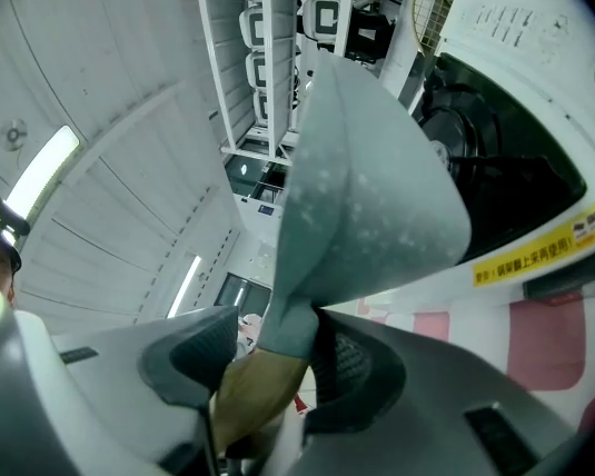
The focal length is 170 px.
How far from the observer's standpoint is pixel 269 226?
5220 mm

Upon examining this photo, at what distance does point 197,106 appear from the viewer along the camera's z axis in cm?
175.7

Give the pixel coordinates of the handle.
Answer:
(251, 385)

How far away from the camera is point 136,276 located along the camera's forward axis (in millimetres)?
1743

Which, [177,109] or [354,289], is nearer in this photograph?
[354,289]

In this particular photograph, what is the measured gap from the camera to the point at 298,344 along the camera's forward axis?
0.07 meters

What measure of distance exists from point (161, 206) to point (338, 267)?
106.98 inches

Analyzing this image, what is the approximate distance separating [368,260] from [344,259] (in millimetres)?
11

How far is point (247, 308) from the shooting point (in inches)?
187.24

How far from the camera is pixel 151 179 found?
5.239 ft

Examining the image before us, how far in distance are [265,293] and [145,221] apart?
3.84m

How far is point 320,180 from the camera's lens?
0.06 meters

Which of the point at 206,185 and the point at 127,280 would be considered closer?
the point at 127,280

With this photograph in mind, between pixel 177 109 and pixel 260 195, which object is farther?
pixel 260 195

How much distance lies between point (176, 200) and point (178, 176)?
0.39m

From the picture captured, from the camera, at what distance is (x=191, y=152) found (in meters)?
2.12

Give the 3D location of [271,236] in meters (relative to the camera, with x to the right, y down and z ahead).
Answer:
(-0.787, -0.048, 5.163)

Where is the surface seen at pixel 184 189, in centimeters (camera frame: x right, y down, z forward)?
(-180.1, -77.2, 227.2)
